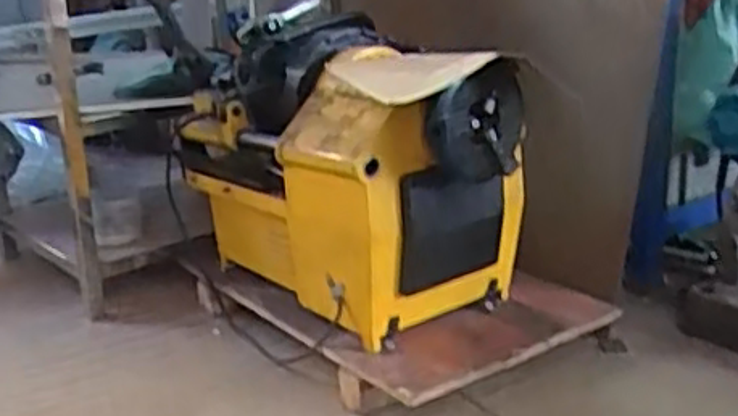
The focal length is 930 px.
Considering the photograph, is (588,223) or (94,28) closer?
(588,223)

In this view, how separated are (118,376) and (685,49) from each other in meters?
1.153

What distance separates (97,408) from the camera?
57.18 inches

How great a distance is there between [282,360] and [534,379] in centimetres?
40.1

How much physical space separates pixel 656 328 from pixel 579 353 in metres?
0.214

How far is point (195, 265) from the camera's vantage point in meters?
1.717

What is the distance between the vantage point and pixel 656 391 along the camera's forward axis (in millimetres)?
1415

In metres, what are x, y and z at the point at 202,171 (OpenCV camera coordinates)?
(-0.296, -0.064, 1.639)

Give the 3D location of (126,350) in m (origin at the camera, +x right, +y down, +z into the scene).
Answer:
(-0.428, 0.252, 1.624)

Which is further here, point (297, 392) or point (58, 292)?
point (58, 292)

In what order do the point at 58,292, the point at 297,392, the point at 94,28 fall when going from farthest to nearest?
the point at 94,28, the point at 58,292, the point at 297,392

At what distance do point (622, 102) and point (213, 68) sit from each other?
685 millimetres

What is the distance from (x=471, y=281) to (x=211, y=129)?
19.67 inches

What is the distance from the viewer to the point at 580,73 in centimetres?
150.9

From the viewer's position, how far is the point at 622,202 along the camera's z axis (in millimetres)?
1507

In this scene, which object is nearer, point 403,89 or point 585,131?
point 403,89

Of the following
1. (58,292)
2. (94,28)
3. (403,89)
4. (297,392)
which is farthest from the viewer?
(94,28)

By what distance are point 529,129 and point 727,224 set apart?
47.1 cm

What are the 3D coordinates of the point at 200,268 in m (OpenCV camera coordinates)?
(-0.311, 0.112, 1.707)

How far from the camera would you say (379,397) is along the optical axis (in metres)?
1.336

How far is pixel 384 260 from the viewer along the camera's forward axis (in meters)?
1.319

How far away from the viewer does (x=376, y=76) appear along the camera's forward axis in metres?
1.331

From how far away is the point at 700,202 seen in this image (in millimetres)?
1757
